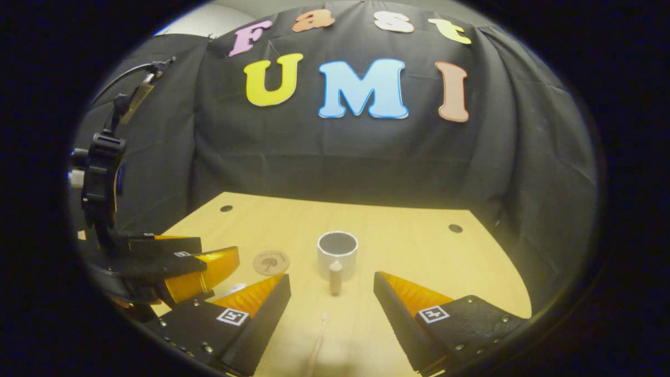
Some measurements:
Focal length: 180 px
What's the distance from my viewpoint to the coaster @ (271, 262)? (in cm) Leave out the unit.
35.7
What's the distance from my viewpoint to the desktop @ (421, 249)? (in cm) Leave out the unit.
40.5
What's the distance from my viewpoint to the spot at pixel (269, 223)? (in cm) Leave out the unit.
51.3
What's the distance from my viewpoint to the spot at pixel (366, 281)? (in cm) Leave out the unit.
31.8
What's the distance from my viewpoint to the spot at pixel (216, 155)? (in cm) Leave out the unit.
81.6
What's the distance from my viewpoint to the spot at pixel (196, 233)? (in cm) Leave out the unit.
41.3
